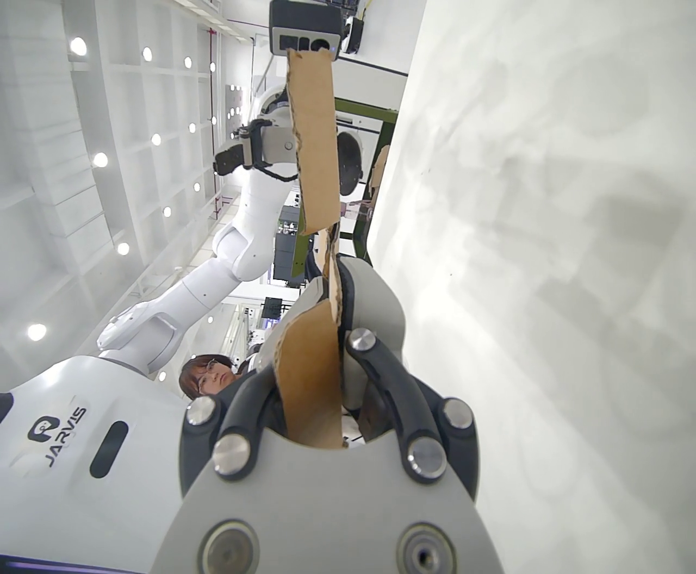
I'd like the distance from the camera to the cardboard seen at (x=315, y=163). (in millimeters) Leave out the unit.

98

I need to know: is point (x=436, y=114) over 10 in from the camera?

Yes

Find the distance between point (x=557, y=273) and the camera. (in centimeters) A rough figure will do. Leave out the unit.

18

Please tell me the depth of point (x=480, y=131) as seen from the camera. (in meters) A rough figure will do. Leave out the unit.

0.27

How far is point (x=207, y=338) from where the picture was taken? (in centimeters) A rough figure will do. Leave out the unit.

569

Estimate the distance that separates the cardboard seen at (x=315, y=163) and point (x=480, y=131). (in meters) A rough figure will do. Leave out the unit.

0.26

